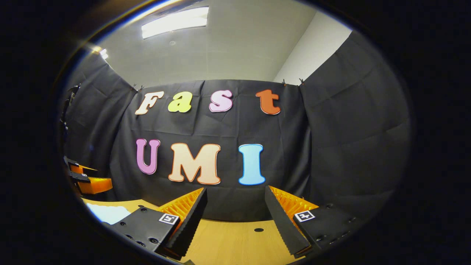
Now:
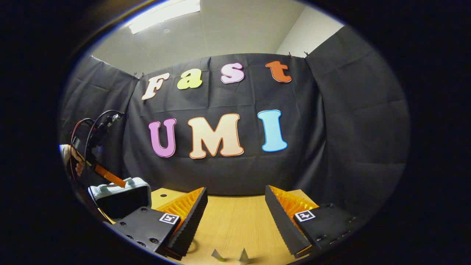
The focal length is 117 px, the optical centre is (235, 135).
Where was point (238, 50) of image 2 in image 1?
[235, 75]
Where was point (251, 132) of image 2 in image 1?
[230, 164]
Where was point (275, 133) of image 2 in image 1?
[254, 168]
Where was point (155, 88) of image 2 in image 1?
[148, 105]
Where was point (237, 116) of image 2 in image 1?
[218, 147]
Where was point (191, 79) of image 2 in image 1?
[182, 102]
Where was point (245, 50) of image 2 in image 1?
[241, 76]
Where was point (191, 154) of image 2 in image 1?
[170, 176]
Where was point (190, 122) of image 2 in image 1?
[172, 146]
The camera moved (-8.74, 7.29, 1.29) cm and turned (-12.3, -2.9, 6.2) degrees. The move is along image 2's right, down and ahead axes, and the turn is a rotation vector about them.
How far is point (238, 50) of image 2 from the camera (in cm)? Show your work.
In image 1: (235, 75)
Lens distortion: too large to triangulate
Depth ≈ 175.5 cm
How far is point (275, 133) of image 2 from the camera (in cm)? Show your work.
In image 1: (254, 168)
Lens distortion: too large to triangulate
Depth ≈ 73.4 cm
